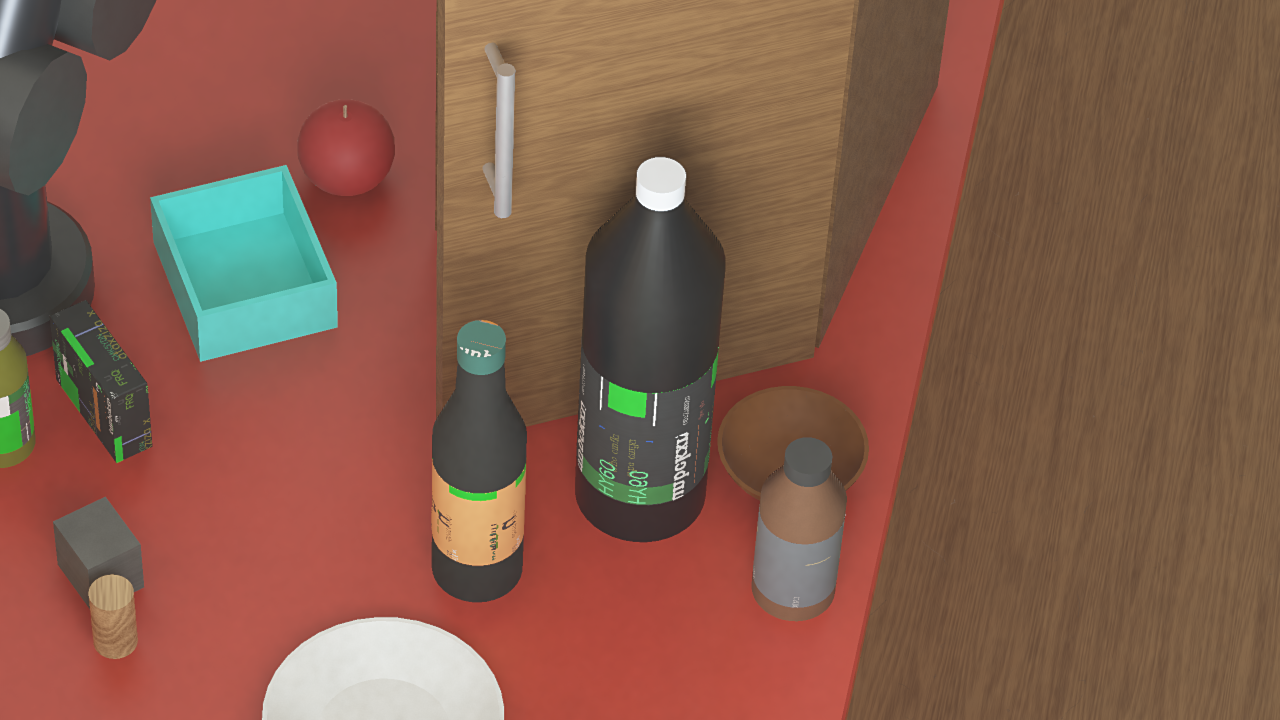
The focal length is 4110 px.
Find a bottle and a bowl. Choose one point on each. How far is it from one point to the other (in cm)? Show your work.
Bottle: pixel (648, 362), depth ~ 258.1 cm
Bowl: pixel (783, 421), depth ~ 278.1 cm
Difference across the image ~ 10.0 cm
Depth difference = 278.1 - 258.1 = 20.0 cm
Distance = sqrt(difference across the image**2 + depth difference**2) = sqrt(10.0**2 + 20.0**2) = 22.4 cm
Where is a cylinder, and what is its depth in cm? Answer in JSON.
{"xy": [113, 616], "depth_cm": 261.0}
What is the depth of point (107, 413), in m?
2.716
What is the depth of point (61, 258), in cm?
281.6
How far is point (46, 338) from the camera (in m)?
2.796
